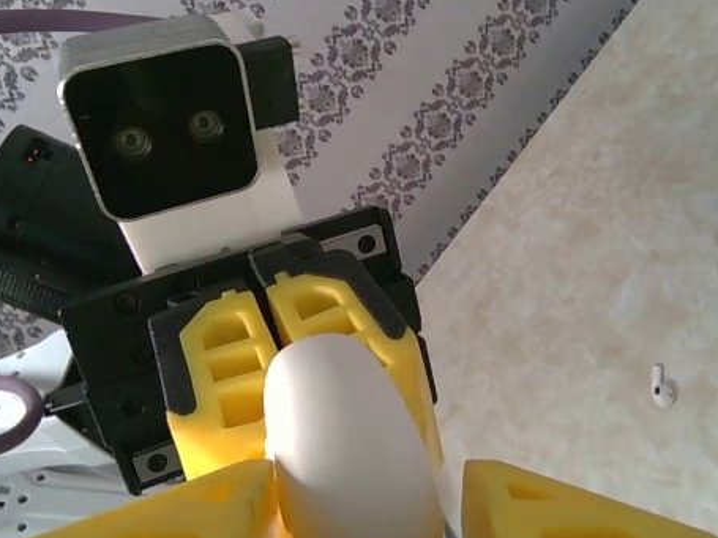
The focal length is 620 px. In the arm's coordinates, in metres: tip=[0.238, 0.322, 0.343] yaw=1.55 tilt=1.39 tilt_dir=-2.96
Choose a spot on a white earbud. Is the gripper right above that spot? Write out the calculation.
White earbud: at (665, 390)
Going straight down, the gripper lands at: (373, 490)
Error right in the image ≈ -0.052 m (measured parallel to the ground, though from here the point appears right of the landing spot)
Error up in the image ≈ 0.210 m
Image right, in the arm's axes = (cos(yaw), sin(yaw)) = (cos(1.55), sin(1.55)) = (0.021, 1.000)
Image up, in the arm's axes = (-sin(yaw), cos(yaw)) = (-1.000, 0.021)
Move = error right * image right + error up * image up = -0.052 * (0.021, 1.000) + 0.210 * (-1.000, 0.021) = (-0.211, -0.048) m
New position = tip + move = (0.238, 0.322) + (-0.211, -0.048) = (0.027, 0.274) m
Distance to move = sqrt((-0.211)^2 + (-0.048)^2) = 0.216 m
Lined up (within 0.02 m)? 0.216 >= 0.02, so no
